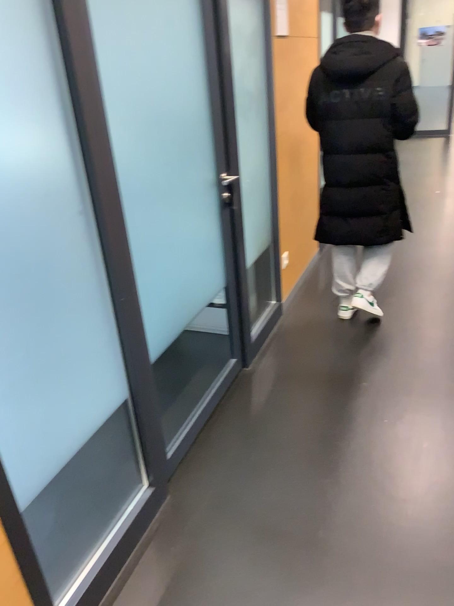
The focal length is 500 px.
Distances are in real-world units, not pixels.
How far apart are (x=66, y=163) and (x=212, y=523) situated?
129 centimetres

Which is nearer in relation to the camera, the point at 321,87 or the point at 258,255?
the point at 321,87

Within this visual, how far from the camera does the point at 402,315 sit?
306 centimetres

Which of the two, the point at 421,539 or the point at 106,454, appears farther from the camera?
the point at 106,454

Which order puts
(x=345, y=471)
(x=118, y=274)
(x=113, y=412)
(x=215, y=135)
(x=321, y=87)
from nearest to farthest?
(x=118, y=274) → (x=345, y=471) → (x=215, y=135) → (x=113, y=412) → (x=321, y=87)

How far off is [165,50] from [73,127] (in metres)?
0.59

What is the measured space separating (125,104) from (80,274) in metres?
0.55

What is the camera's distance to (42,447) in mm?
1276

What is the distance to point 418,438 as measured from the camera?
6.82ft

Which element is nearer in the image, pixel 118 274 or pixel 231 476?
pixel 118 274

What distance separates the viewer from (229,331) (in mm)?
2582

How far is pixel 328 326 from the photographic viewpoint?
3004 millimetres

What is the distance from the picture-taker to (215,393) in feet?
7.86

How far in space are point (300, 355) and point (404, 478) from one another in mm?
974

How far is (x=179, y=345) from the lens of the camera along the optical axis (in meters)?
2.90

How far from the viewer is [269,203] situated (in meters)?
2.78

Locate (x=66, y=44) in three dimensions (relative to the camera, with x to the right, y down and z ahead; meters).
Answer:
(-0.39, -0.61, 1.23)

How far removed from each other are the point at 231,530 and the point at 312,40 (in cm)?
283

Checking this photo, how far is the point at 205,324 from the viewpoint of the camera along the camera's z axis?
3.06m

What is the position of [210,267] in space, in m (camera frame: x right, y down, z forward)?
(-0.07, -0.13, 2.21)

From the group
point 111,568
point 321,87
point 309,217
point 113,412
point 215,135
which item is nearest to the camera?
point 111,568

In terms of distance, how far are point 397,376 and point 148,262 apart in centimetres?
145

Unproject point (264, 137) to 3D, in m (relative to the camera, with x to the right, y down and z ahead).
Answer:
(0.20, -0.83, 2.62)
